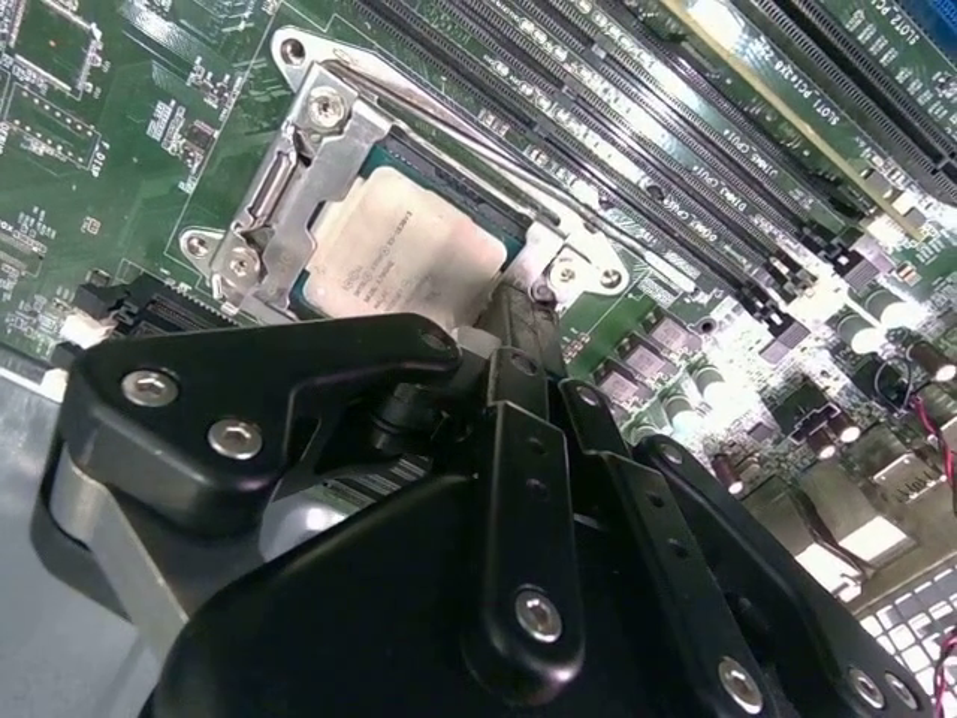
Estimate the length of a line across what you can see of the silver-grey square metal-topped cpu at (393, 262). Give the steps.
Physical size ≈ 4.5 cm
Endpoints: (325, 221), (478, 313)
Size in the image = √((478 − 325)² + (313 − 221)²) = 179 px
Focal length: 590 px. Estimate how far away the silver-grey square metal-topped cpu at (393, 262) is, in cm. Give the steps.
Distance = focal length × physical size ÷ size in the image = 590 × 4.5 ÷ 179 = 14.8 cm
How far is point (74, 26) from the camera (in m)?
0.131
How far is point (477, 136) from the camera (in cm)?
14.0
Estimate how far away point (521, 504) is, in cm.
7.8
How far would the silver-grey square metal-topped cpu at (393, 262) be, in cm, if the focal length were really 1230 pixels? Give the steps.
Distance = focal length × physical size ÷ size in the image = 1230 × 4.5 ÷ 179 = 30.9 cm
